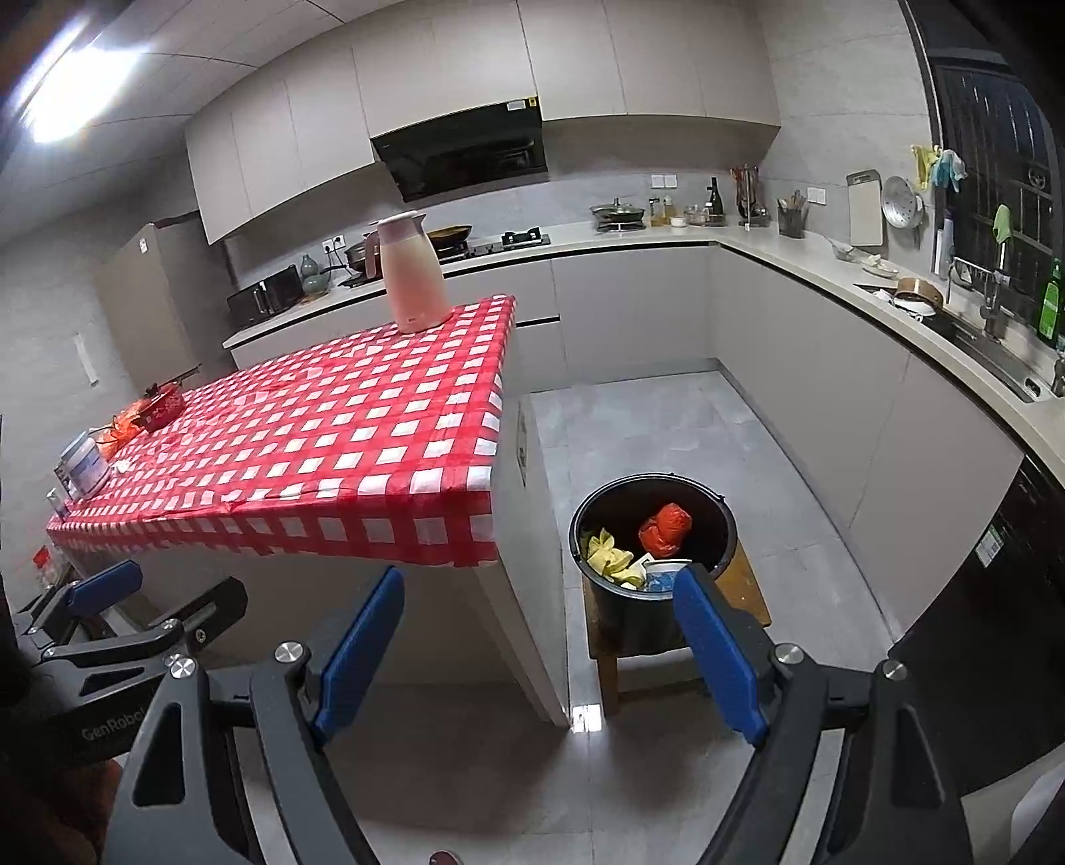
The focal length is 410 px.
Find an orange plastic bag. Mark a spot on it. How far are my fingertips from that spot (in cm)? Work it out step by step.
Where the fingertips would meet: at (539, 571), depth ≈ 12.9 cm
Orange plastic bag: at (663, 533), depth ≈ 63.5 cm
Ahead = object depth - fingertip depth = 63.5 - 12.9 = 50.6 cm
Right of the fingertips ≈ 20.6 cm
Down from the fingertips ≈ 8.5 cm
Total distance = sqrt(ahead^2 + right^2 + down^2) = sqrt(50.6^2 + 20.6^2 + 8.5^2) = 55.3 cm
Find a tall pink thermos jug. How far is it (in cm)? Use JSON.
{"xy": [412, 271], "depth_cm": 74.5}
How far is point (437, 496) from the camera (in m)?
0.394
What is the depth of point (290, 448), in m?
0.521
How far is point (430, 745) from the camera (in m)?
0.891
